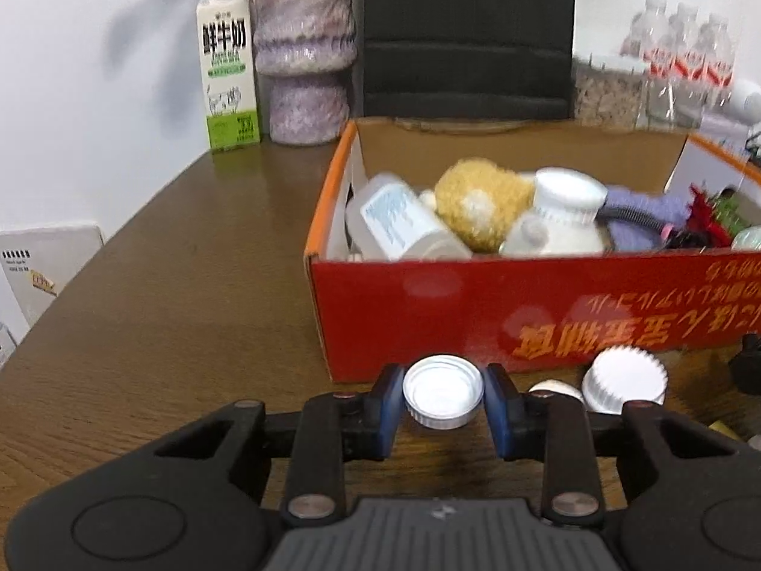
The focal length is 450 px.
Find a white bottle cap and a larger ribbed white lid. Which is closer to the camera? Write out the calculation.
White bottle cap: at (621, 376), depth ≈ 19.6 cm
Larger ribbed white lid: at (567, 196), depth ≈ 23.0 cm
Comparison: 19.6 < 23.0
Closer to the camera: white bottle cap
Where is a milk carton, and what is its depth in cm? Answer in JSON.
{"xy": [226, 55], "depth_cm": 48.9}
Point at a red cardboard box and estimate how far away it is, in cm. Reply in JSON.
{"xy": [540, 313], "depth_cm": 19.4}
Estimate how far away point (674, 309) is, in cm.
20.4
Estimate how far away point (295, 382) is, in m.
0.21
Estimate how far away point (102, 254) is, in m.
0.31
